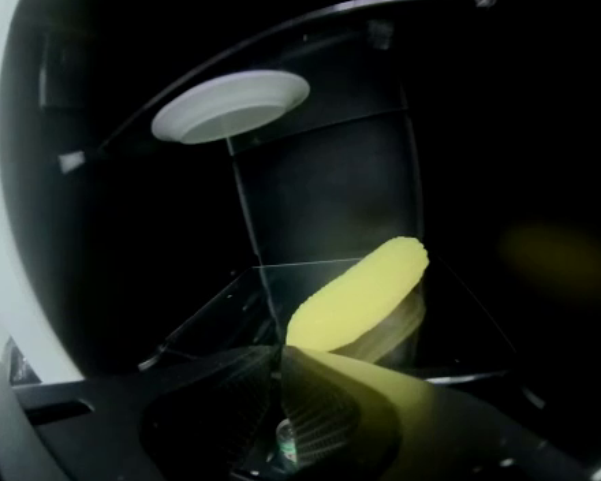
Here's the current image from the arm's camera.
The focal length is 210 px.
Input: How far is the white plate seen at <230, 105> from me, looking through this camera?
Output: Roughly 16.4 centimeters from the viewpoint.
Input: the depth at the spot at pixel <297, 187>?
Output: That's 32.2 centimeters.
Input: Need to know the nearer one: the spot at pixel <271, 224> or the spot at pixel <369, 174>.
Output: The spot at pixel <369, 174> is closer.
Input: For the spot at pixel <344, 164> and the spot at pixel <271, 254>, which is farther from the camera?
Output: The spot at pixel <271, 254>.
Input: Say the depth of the spot at pixel <336, 129>.
Output: Maybe 28.3 centimeters.
